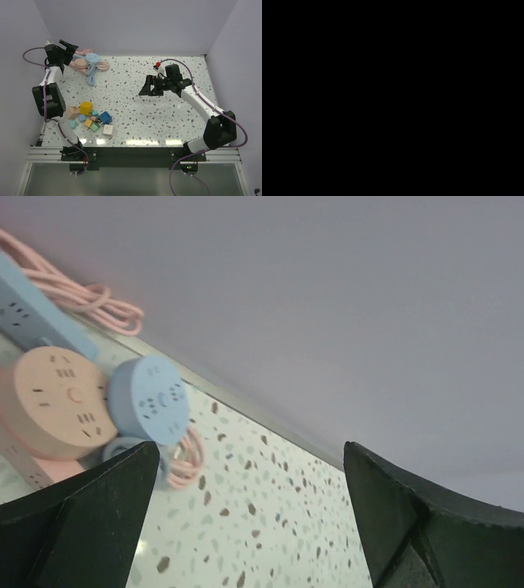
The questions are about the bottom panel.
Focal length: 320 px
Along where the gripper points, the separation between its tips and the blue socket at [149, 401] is 5 in.
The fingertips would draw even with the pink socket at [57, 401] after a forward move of 4 in.
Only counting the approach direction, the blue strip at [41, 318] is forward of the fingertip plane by 7 in.
